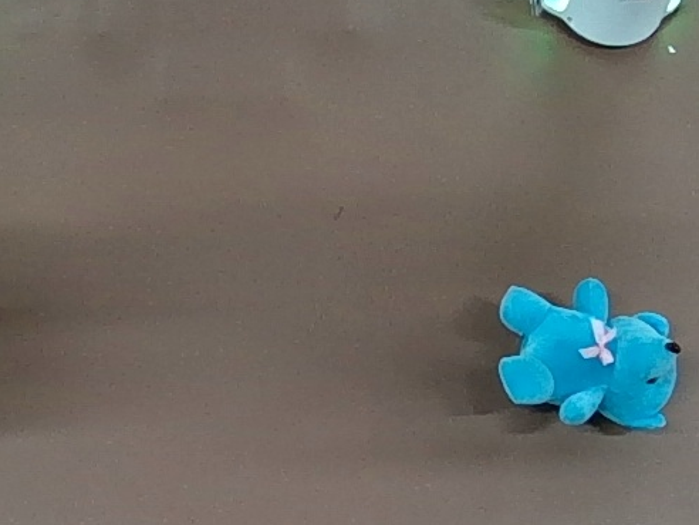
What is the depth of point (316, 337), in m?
1.136
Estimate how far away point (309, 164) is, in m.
1.220
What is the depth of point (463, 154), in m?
1.223
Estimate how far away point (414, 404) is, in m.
1.101
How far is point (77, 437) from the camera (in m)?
1.098
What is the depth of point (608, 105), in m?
1.243
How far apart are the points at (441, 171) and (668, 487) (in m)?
0.469
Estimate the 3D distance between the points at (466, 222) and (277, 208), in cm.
24.0
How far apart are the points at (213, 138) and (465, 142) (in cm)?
32.9
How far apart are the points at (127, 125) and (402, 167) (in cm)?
36.7
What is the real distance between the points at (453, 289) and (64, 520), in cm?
54.3
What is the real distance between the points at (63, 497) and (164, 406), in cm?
15.6
